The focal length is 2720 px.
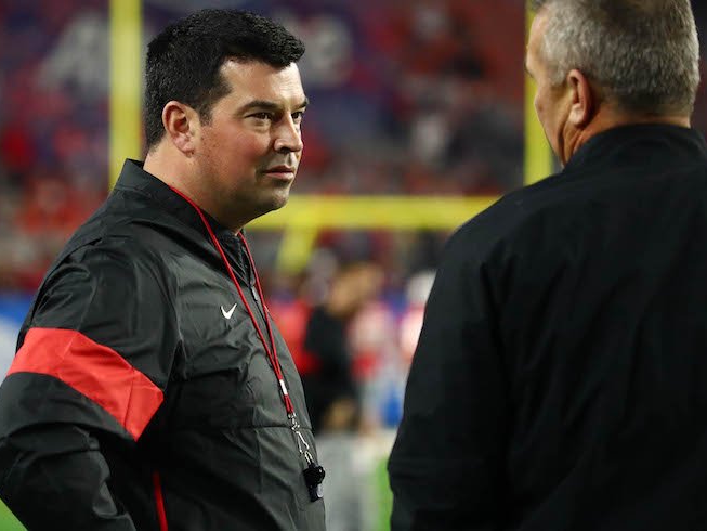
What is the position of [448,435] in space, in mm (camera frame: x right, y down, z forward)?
(125, 223, 3578)

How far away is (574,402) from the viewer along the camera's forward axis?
3540mm

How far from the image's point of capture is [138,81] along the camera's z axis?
26.3 metres

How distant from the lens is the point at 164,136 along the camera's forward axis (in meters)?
5.33

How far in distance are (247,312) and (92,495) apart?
924 mm

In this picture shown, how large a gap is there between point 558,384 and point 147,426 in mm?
1364

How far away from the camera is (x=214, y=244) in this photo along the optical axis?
17.3ft

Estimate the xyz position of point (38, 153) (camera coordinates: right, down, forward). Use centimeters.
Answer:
(-382, -136, 3290)

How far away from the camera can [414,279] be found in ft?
92.5

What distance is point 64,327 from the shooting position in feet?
14.8

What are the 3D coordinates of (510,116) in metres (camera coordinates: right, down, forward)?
(1.82, -1.73, 31.60)

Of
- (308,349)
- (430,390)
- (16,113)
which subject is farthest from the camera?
(16,113)

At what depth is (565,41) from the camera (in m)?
3.80

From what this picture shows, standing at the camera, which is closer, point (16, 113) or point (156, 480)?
point (156, 480)

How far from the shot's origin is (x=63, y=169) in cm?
3253

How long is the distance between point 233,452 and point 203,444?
0.23 ft

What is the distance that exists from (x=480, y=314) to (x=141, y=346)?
1163 mm

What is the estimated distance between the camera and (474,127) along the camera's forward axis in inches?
1242

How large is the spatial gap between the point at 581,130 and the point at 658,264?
0.38m

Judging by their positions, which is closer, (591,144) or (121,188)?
(591,144)

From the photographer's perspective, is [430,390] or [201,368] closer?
[430,390]

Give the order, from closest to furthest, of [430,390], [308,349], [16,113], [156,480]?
1. [430,390]
2. [156,480]
3. [308,349]
4. [16,113]

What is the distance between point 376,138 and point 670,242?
1129 inches
